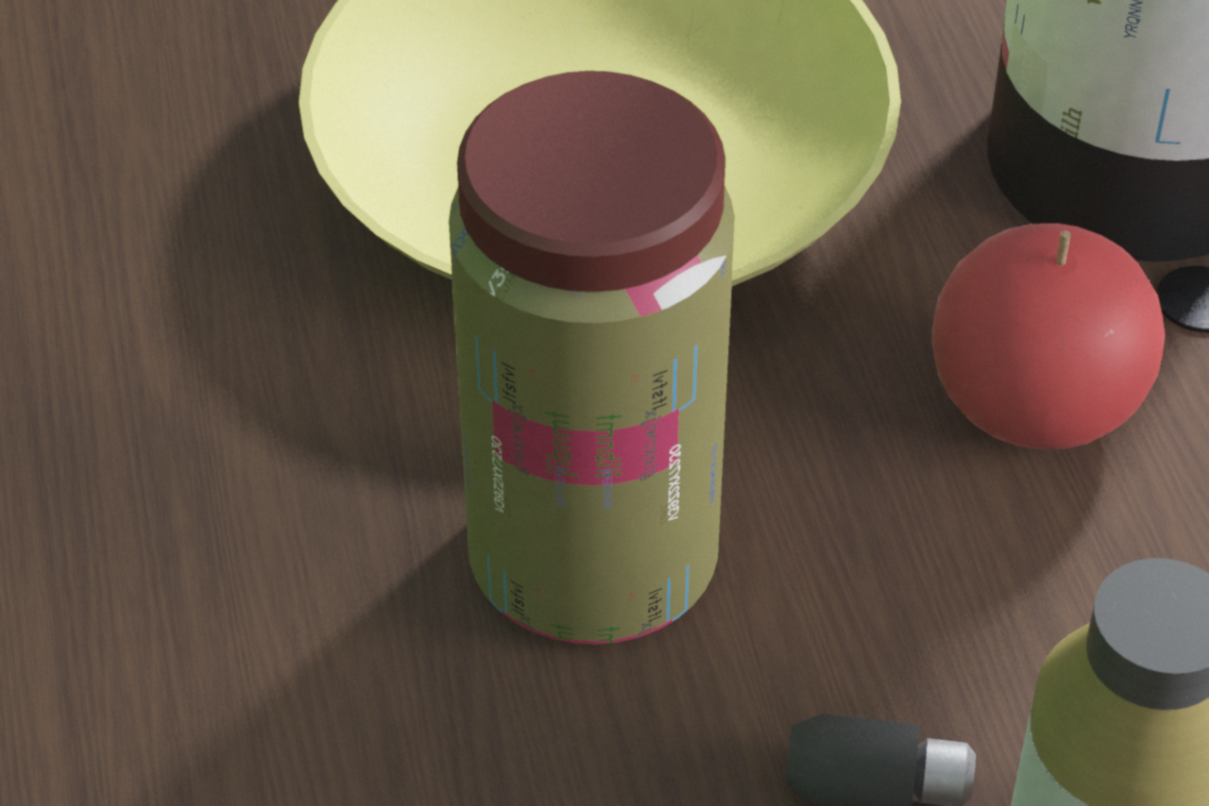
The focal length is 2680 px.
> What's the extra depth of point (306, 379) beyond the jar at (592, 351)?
5.9 inches
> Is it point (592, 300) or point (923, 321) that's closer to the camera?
point (592, 300)
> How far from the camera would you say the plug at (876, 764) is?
25.0 inches
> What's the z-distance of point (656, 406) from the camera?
24.1 inches
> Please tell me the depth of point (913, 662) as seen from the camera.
26.7 inches
